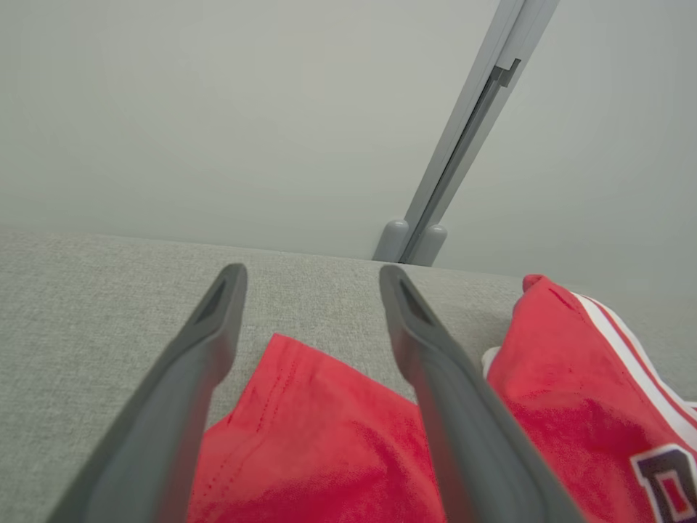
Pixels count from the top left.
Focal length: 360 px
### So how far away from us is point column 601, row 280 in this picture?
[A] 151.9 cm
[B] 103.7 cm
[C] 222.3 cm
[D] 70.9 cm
[D]

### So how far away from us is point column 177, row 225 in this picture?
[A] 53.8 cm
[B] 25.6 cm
[A]

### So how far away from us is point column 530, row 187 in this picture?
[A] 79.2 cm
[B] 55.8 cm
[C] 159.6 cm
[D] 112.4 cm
[B]

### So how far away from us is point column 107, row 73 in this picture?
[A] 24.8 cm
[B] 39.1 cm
[B]

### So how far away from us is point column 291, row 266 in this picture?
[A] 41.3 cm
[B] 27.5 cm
[B]

